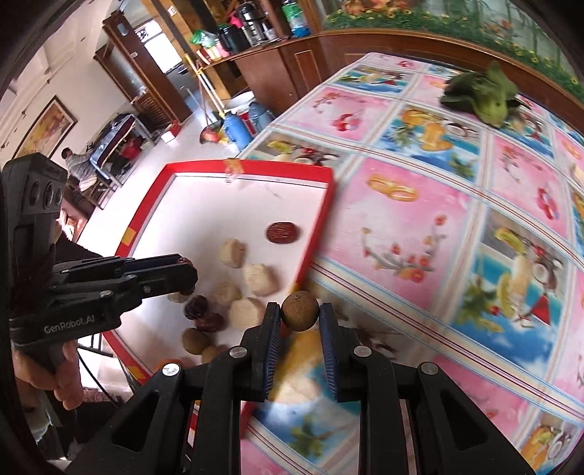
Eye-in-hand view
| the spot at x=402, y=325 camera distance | 5.9 in |
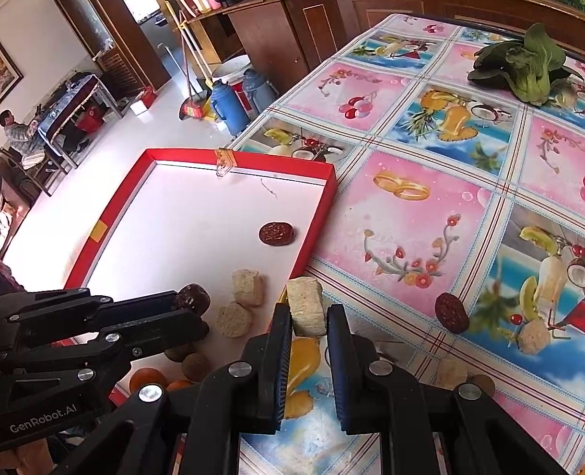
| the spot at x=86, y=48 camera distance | 115.3 in |
